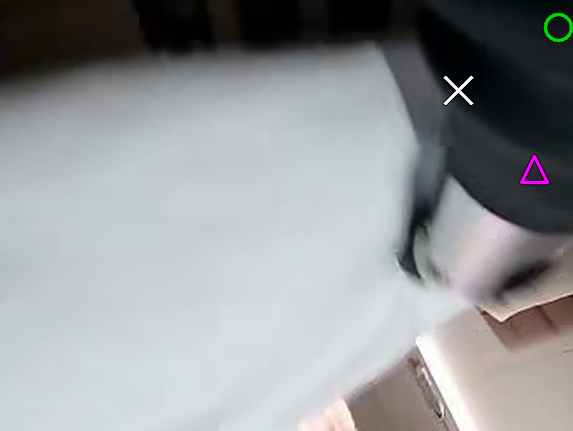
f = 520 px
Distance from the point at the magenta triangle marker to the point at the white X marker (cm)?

Around 2.7 centimeters.

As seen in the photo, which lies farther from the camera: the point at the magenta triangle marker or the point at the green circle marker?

Probably the point at the magenta triangle marker.

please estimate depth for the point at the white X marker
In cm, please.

Its depth is about 10.8 centimeters.

